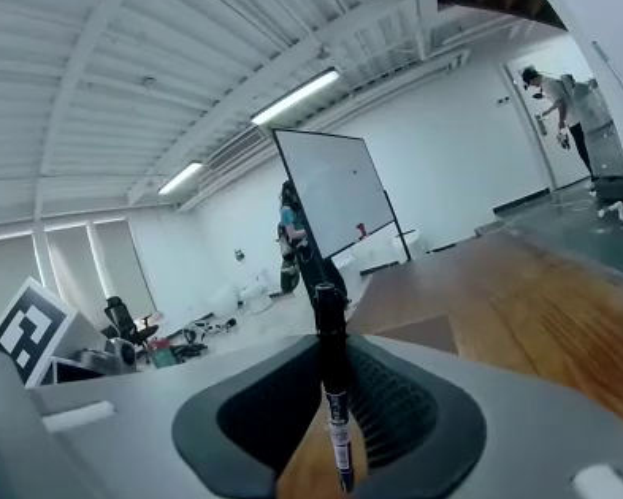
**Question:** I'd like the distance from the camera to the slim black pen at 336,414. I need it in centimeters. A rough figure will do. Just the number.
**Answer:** 11

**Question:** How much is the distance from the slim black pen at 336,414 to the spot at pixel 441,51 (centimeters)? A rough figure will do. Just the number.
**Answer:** 341

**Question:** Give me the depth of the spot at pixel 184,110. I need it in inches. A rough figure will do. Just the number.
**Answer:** 92

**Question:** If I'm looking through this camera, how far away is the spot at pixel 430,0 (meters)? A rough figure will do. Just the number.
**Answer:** 1.24

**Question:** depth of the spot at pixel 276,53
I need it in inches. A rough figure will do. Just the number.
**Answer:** 75

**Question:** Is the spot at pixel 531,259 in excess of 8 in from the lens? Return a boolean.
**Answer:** true

